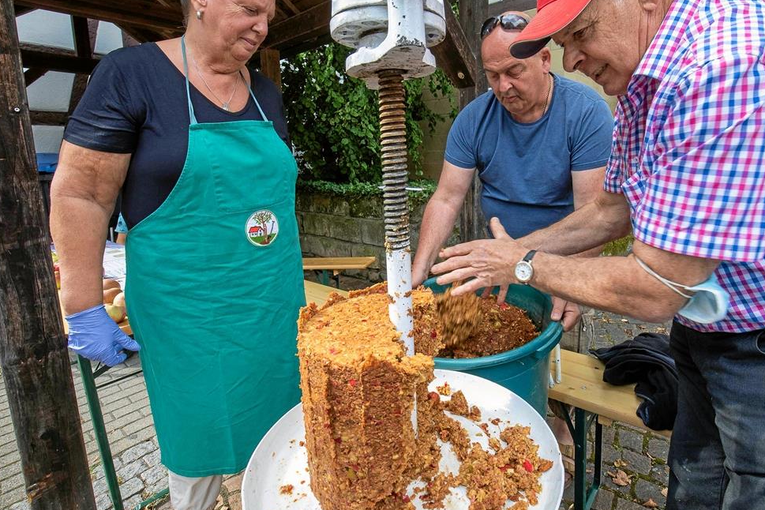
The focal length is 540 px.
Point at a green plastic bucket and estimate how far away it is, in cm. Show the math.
Position in the image: (520, 359)
Endpoints: (510, 287), (542, 417)
Apparent size = √((542 − 510)² + (417 − 287)²) = 134 px
Real size ≈ 27.3 cm
Distance = focal length × real size ÷ apparent size = 540 × 27.3 ÷ 134 = 110.0 cm
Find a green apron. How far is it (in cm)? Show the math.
Position in the image: (219, 296)
Endpoints: (184, 41), (202, 476)
Apparent size = √((202 − 184)² + (476 − 41)²) = 435 px
Real size ≈ 92.1 cm
Distance = focal length × real size ÷ apparent size = 540 × 92.1 ÷ 435 = 114.3 cm
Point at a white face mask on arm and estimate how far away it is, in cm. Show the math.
Position in the image: (699, 298)
Endpoints: (631, 255), (725, 313)
Apparent size = √((725 − 631)² + (313 − 255)²) = 110 px
Real size ≈ 16.2 cm
Distance = focal length × real size ÷ apparent size = 540 × 16.2 ÷ 110 = 79.5 cm
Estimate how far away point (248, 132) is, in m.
1.164
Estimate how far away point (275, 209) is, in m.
1.206
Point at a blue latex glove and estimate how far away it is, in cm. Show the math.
Position in the image: (99, 336)
Endpoints: (67, 318), (138, 351)
Apparent size = √((138 − 67)² + (351 − 318)²) = 78 px
Real size ≈ 16.6 cm
Distance = focal length × real size ÷ apparent size = 540 × 16.6 ÷ 78 = 114.9 cm
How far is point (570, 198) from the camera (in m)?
1.486
